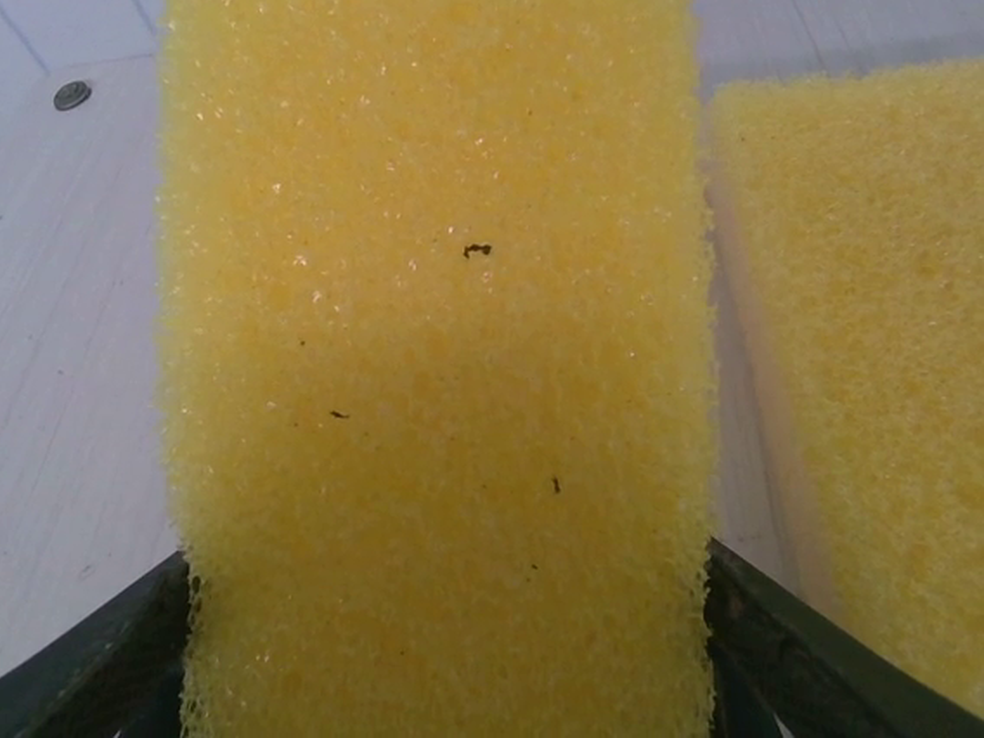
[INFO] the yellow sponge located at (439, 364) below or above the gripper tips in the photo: Above.
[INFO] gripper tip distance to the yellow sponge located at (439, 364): 3.9 cm.
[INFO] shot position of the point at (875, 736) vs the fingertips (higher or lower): Lower.
